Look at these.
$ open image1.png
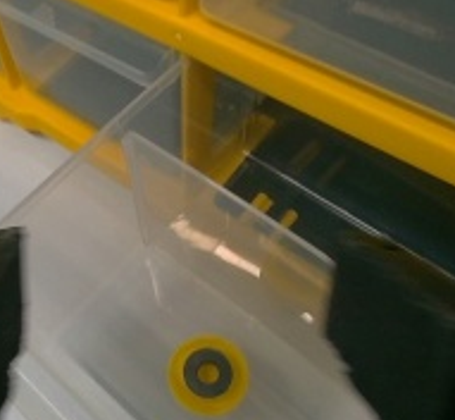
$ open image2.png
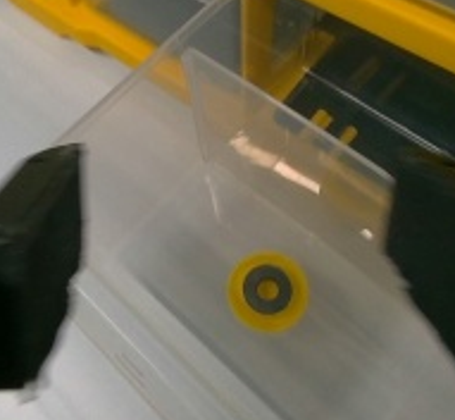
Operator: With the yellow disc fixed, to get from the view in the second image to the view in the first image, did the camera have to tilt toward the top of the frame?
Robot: yes
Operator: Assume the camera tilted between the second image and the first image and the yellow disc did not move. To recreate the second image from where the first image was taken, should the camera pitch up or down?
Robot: down
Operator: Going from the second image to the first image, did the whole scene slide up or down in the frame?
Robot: down
